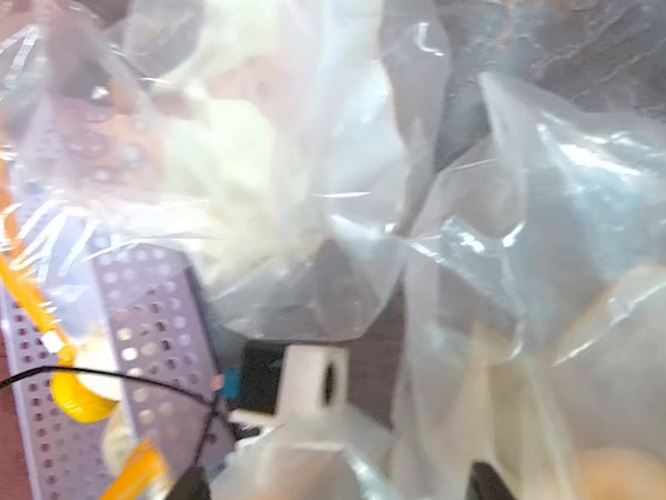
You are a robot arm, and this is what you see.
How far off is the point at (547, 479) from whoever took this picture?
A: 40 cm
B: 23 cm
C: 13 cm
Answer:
B
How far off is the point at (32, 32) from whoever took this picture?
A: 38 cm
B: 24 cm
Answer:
A
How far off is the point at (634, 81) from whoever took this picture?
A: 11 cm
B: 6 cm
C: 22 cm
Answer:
C
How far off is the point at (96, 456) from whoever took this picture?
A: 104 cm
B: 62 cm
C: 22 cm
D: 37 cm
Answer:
B
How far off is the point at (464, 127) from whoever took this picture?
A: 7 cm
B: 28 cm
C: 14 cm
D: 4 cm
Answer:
B
